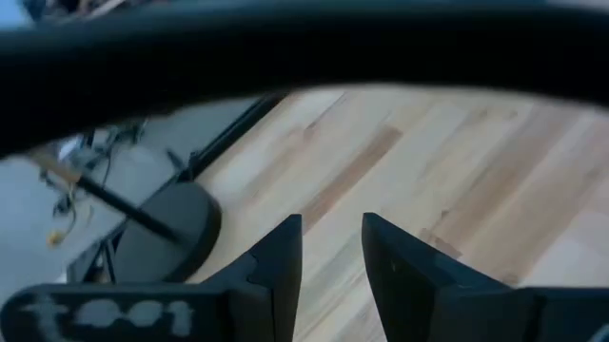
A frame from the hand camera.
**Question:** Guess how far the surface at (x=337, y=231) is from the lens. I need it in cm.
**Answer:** 32.5

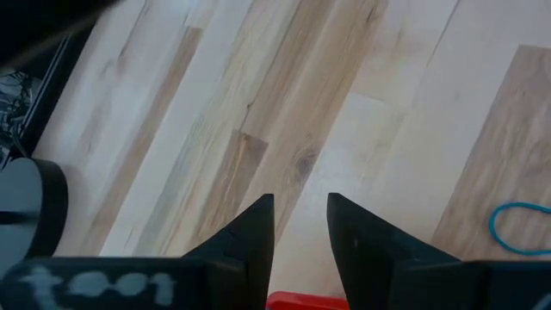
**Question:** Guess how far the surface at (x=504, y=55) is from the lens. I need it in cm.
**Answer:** 16.9

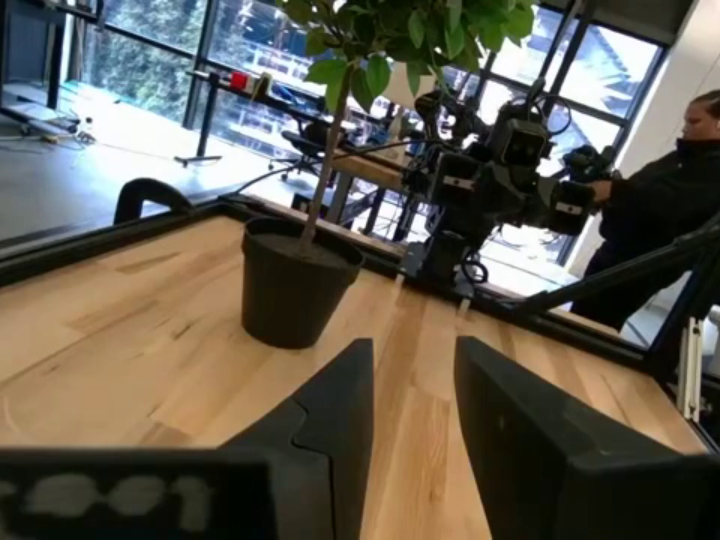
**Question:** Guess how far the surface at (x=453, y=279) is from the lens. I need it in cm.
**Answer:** 76.4

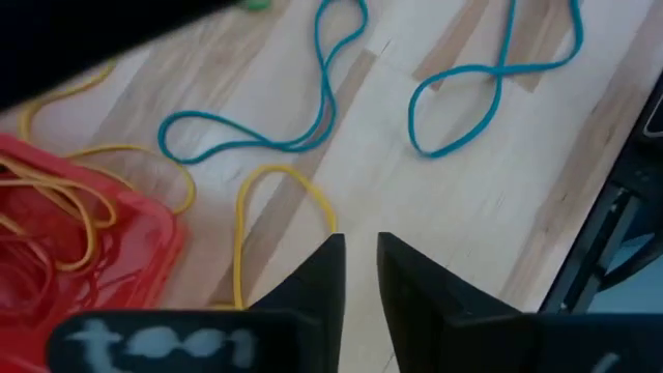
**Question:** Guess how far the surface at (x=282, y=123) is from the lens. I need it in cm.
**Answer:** 16.6

